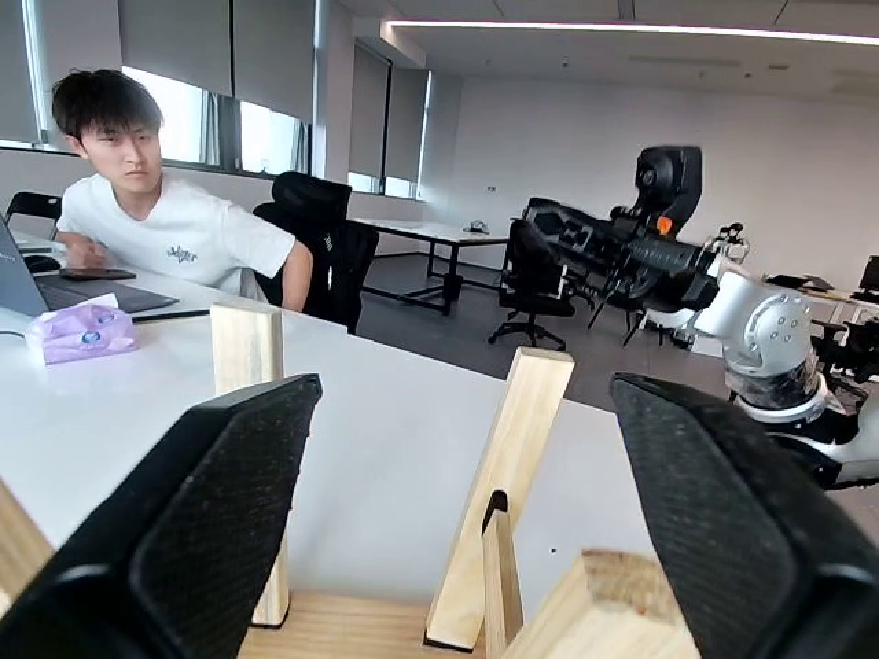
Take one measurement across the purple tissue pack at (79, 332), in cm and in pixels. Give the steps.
Real size ≈ 8.1 cm
Endpoints: (75, 306), (84, 359)
Size in pixels = sqrt((84 - 75)^2 + (359 - 306)^2) = 54 px
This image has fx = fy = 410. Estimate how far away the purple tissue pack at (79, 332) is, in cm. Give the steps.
Distance = focal length * real size / size in pixels = 410 * 8.1 / 54 = 61.5 cm
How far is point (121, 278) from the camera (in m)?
1.005
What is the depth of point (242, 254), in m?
1.128
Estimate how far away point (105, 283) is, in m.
0.954
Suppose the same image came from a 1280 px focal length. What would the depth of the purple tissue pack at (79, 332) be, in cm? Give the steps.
Distance = focal length * real size / size in pixels = 1280 * 8.1 / 54 = 192.0 cm
